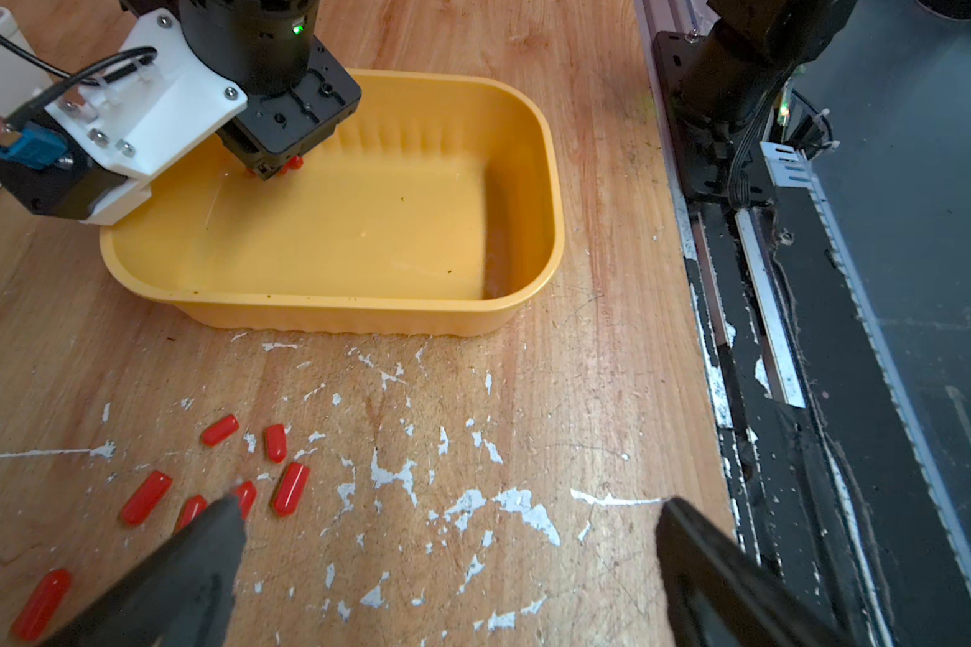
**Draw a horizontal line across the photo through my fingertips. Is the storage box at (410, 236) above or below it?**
Above.

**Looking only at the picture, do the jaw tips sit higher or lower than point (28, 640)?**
Higher.

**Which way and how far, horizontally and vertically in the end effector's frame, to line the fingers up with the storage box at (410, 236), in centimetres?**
2.4 centimetres to the left, 2.1 centimetres down.

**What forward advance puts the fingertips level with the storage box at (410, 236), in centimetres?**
21.7 centimetres forward.

